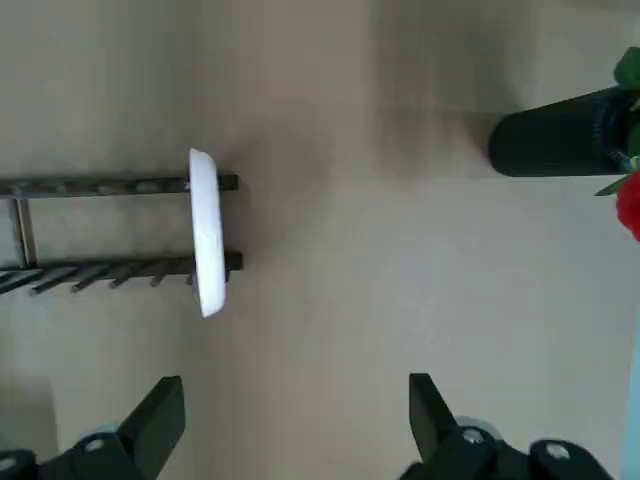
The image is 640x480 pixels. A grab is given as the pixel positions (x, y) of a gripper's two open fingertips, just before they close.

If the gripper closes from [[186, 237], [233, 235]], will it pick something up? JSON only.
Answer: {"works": true}

